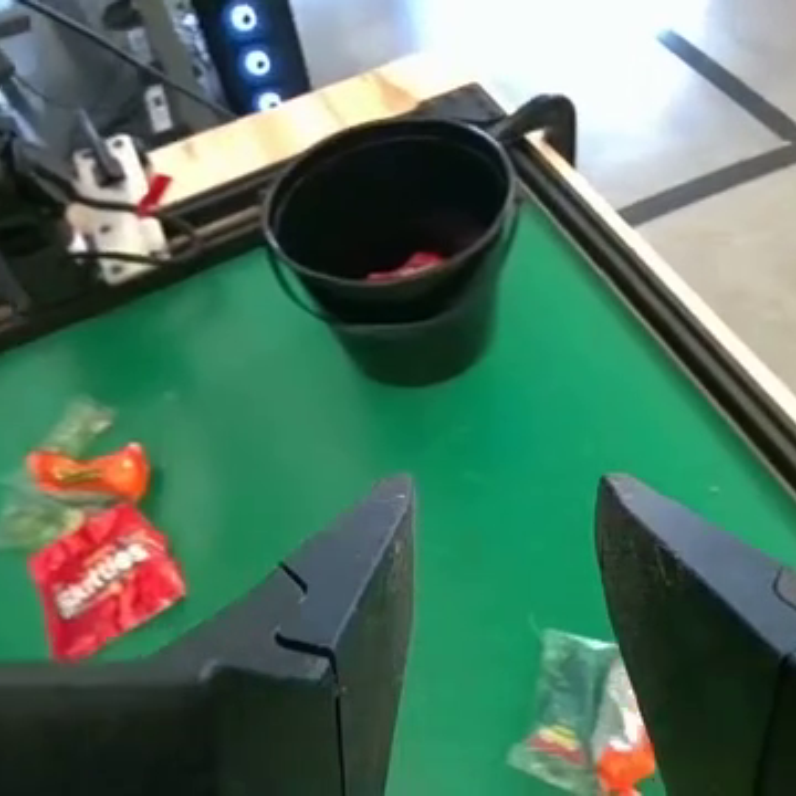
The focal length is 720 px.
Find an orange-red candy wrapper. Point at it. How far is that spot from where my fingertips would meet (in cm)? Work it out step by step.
Where the fingertips would meet: pixel (527, 518), depth ≈ 10.9 cm
Orange-red candy wrapper: pixel (109, 578), depth ≈ 41.0 cm
Ahead = object depth - fingertip depth = 41.0 - 10.9 = 30.1 cm
Right of the fingertips ≈ -20.9 cm
Down from the fingertips ≈ 8.6 cm
Straight-line distance = √(ahead² + right² + down²) = √(30.1² + (-20.9)² + 8.6²) = 37.6 cm
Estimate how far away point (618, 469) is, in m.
0.426
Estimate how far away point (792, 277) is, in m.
1.577
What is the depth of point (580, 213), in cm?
54.5
